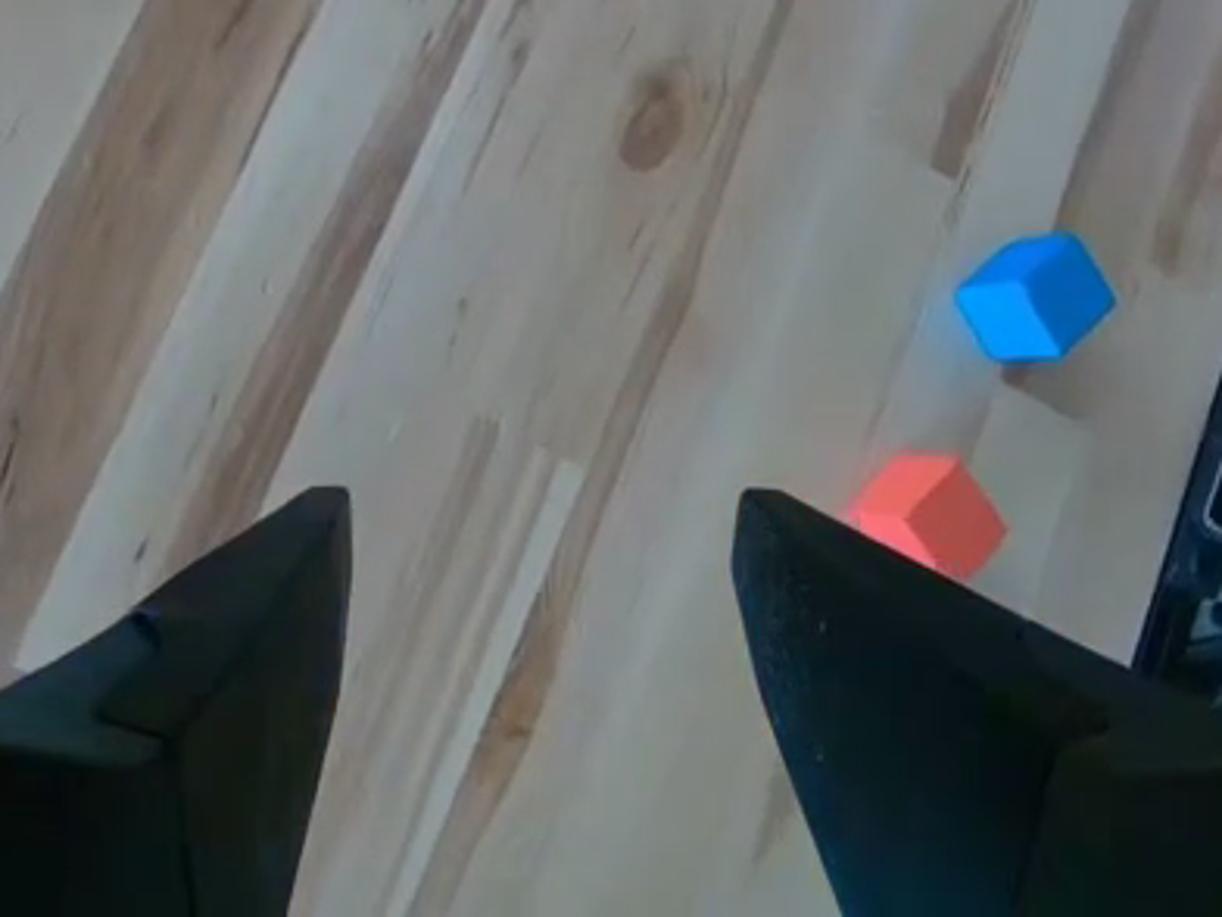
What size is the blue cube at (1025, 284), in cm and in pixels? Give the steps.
True size ≈ 4.0 cm
Edges: (1002, 249), (1068, 348)
Size in the image = √((1068 − 1002)² + (348 − 249)²) = 119 px
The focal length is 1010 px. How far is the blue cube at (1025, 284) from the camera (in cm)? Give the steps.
Depth = focal length × true size ÷ size in the image = 1010 × 4.0 ÷ 119 = 33.9 cm
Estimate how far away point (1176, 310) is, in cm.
37.8
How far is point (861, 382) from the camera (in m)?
0.34
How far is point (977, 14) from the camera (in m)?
0.36
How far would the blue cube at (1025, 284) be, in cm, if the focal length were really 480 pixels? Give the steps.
Depth = focal length × true size ÷ size in the image = 480 × 4.0 ÷ 119 = 16.1 cm
